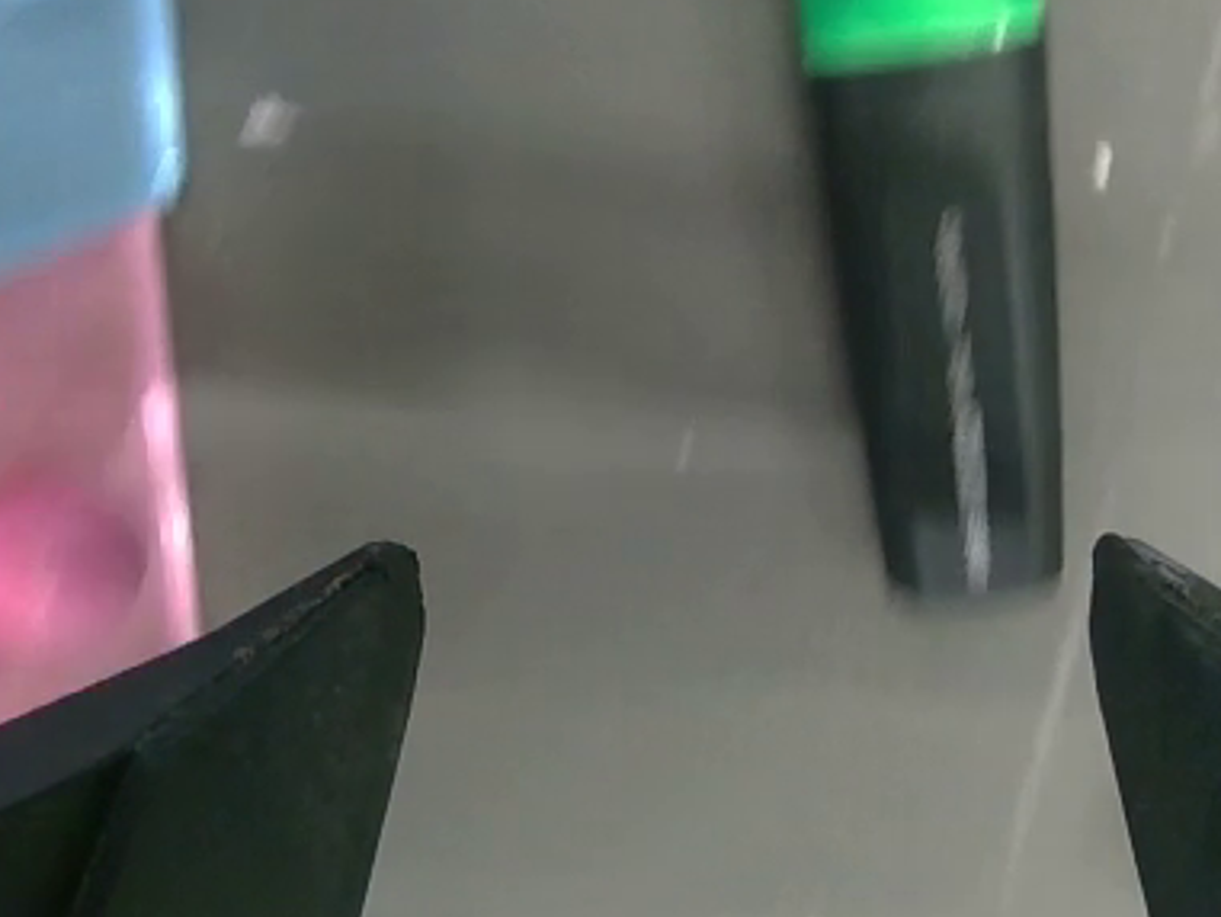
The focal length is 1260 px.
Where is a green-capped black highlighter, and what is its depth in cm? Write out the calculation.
Position in the image: (934, 219)
Edges: (814, 160), (1048, 144)
Size in the image = √((1048 − 814)² + (160 − 144)²) = 235 px
True size ≈ 2.8 cm
Depth = focal length × true size ÷ size in the image = 1260 × 2.8 ÷ 235 = 15.0 cm
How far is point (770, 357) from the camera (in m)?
0.168
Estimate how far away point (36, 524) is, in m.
0.143
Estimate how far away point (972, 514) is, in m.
0.159
